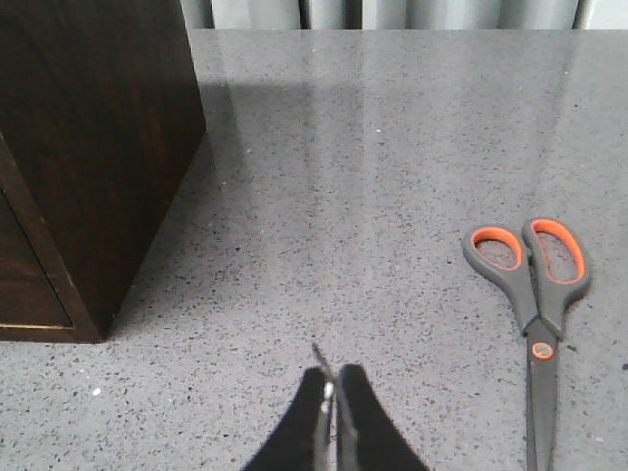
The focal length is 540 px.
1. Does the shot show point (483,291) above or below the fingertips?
above
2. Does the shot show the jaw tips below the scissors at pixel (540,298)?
yes
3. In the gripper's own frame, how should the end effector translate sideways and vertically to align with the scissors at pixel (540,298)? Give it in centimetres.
right 12.5 cm / down 6.9 cm
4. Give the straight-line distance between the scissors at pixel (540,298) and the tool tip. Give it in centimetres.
24.6 cm
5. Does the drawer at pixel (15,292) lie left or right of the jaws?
left
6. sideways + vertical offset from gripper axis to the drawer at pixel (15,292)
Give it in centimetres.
left 17.3 cm / down 5.3 cm
